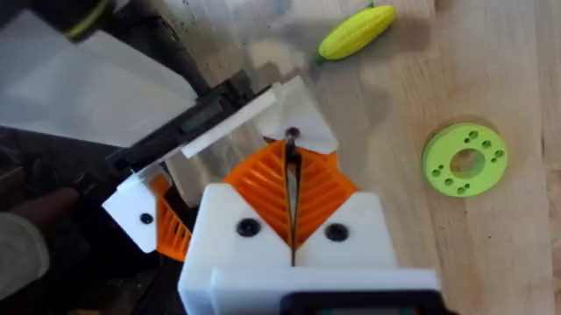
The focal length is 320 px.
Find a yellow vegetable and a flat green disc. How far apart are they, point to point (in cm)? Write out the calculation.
Yellow vegetable: at (356, 31), depth: about 32.0 cm
Flat green disc: at (464, 159), depth: about 38.0 cm
Difference in the image plane: about 19.1 cm
Depth difference = 38.0 - 32.0 = 6.0 cm
Distance = sqrt(difference in the image plane^2 + depth difference^2) = sqrt(19.1^2 + 6.0^2) = 20.0 cm
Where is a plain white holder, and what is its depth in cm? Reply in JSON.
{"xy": [301, 104], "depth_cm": 20.6}
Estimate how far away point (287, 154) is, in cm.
18.4
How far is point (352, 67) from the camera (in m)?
0.360
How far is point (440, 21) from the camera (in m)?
0.335
